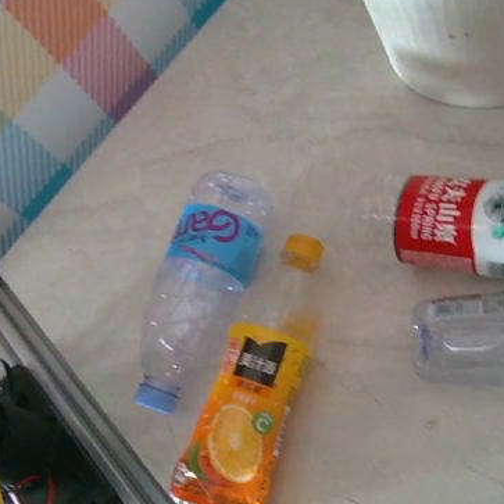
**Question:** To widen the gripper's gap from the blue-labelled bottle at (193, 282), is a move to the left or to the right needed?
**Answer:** right

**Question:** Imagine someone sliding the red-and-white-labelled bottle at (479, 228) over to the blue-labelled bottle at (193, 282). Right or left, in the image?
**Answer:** left

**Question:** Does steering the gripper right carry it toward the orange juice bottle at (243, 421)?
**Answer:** No.

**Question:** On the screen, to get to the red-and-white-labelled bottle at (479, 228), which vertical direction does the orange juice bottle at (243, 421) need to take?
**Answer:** up

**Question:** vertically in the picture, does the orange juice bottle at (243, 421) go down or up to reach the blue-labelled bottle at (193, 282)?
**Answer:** up

